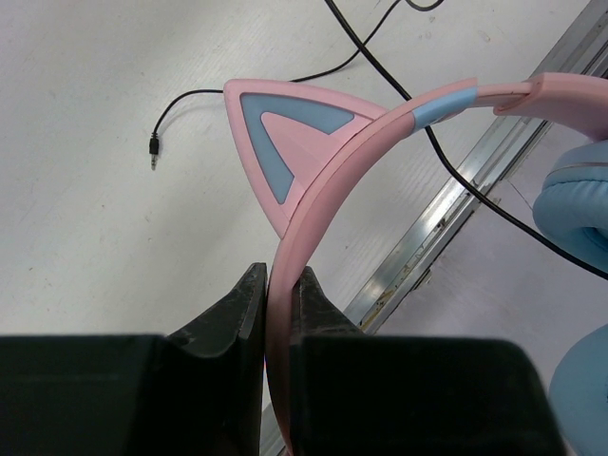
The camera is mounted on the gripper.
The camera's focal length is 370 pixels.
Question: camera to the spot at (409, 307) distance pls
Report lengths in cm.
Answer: 35.8cm.

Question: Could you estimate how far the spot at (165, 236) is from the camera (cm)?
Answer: 35.8cm.

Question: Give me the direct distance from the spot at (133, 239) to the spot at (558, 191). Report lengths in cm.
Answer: 33.8cm.

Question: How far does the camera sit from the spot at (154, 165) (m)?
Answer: 0.356m.

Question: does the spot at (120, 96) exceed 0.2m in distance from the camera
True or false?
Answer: True.

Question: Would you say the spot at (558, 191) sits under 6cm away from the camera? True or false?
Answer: False.

